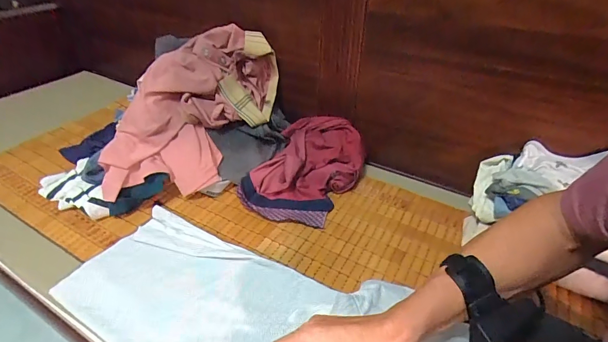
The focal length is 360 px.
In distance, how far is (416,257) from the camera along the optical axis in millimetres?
620

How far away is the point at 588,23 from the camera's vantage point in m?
0.567

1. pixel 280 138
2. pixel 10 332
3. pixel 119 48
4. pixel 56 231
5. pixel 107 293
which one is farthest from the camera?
pixel 119 48

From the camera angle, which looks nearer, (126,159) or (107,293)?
(107,293)

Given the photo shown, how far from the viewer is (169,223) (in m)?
0.638

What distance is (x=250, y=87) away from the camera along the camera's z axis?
2.619ft

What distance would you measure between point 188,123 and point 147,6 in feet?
1.892

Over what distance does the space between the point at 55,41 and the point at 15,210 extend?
0.789 m

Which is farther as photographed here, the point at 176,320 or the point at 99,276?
the point at 99,276

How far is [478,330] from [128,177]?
2.000 feet

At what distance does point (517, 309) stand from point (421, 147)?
0.497 meters

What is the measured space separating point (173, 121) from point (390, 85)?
1.453 feet

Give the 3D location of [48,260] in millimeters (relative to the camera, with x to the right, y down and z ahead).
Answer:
(-421, 147, 588)

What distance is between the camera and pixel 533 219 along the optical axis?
0.369 m

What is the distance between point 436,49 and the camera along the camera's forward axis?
66.4cm

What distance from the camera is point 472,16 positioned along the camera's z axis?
63.4cm

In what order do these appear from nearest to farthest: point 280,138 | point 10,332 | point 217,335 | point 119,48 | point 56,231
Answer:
point 217,335 → point 56,231 → point 280,138 → point 10,332 → point 119,48

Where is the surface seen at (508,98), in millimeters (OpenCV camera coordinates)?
(377, -133, 660)

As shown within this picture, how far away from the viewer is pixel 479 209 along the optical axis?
0.613 metres

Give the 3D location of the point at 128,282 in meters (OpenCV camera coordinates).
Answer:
(-0.275, 0.174, 0.560)

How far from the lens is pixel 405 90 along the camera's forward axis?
741mm

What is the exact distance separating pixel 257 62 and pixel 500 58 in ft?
1.603

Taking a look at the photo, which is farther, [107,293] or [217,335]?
[107,293]
